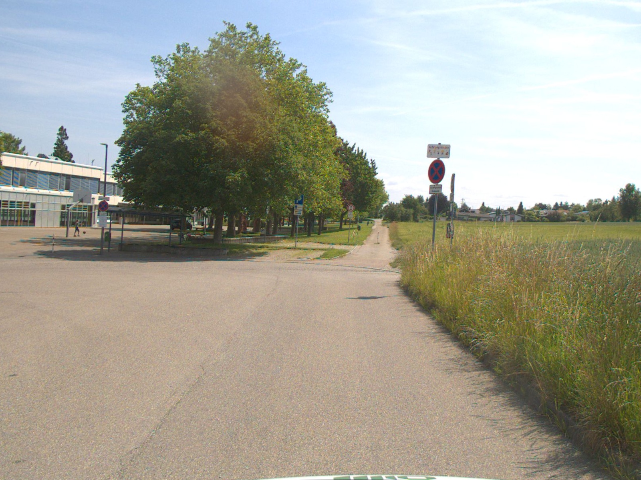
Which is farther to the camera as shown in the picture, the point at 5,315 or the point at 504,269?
the point at 5,315

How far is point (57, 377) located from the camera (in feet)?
23.0

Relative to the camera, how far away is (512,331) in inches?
275

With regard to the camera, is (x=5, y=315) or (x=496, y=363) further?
(x=5, y=315)

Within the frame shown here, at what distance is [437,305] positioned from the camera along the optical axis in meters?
12.3

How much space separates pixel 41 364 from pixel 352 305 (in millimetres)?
7070

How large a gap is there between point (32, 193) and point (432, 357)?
82159 mm

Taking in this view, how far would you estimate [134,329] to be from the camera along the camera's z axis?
10.3 metres

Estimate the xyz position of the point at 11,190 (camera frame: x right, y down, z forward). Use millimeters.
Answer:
(-36321, -5617, 77878)

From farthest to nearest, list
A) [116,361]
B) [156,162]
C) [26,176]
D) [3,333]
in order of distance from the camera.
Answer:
[26,176] > [156,162] > [3,333] > [116,361]

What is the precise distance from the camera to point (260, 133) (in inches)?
1460

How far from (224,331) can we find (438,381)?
4.30 m

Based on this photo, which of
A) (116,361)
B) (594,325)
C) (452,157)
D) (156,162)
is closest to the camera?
(594,325)

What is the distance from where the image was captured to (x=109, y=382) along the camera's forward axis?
22.2 ft

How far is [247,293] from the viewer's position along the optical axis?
16389mm

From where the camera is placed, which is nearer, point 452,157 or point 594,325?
point 594,325

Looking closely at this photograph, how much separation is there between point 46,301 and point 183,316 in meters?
4.60

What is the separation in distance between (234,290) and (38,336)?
24.9ft

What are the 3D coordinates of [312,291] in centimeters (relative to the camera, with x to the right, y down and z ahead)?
(-21, 127, 1679)

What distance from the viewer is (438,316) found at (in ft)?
37.4

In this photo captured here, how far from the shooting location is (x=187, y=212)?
37.5m

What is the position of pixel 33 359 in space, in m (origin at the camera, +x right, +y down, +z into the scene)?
(-3.41, 1.36, 7.86)

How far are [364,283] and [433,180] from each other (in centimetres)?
422
